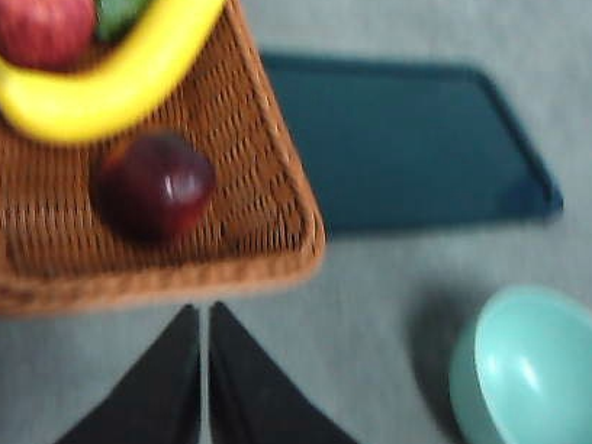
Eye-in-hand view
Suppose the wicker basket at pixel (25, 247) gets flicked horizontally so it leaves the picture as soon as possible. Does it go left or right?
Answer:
left
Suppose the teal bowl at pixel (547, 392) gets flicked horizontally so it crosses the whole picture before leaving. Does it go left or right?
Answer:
left
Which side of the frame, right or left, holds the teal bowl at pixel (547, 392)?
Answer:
right
